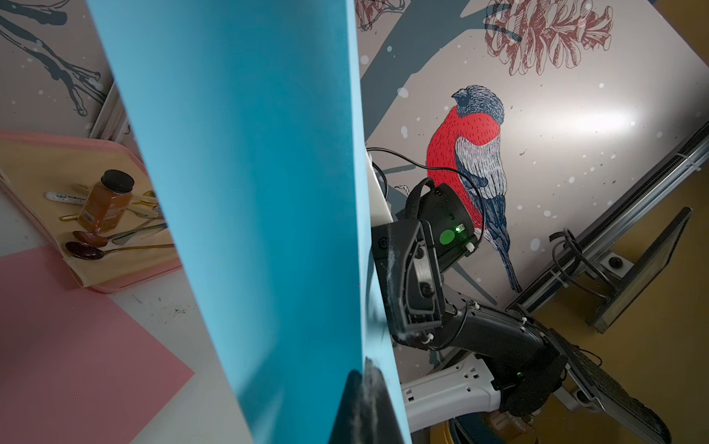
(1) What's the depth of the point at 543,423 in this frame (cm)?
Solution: Roughly 75.1 cm from the viewpoint.
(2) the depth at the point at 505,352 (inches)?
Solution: 13.4 in or so.
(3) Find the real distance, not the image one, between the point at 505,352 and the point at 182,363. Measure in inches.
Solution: Estimated: 18.8 in.
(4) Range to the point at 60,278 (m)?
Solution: Its depth is about 0.431 m.
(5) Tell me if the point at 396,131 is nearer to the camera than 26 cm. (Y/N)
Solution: N
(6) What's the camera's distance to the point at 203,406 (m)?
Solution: That's 0.431 m.
